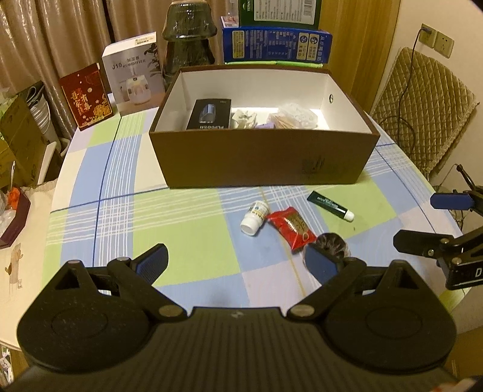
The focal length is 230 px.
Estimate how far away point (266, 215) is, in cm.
32.2
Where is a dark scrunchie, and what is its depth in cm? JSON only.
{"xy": [332, 243], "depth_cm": 26.9}
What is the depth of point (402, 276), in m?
0.073
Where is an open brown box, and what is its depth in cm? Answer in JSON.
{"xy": [262, 157], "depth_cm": 32.2}
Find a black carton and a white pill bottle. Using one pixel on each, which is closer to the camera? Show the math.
Black carton: at (209, 115), depth ≈ 42.8 cm
White pill bottle: at (255, 219), depth ≈ 31.1 cm
Comparison: 31.1 < 42.8
Closer to the camera: white pill bottle
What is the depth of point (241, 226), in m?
0.313
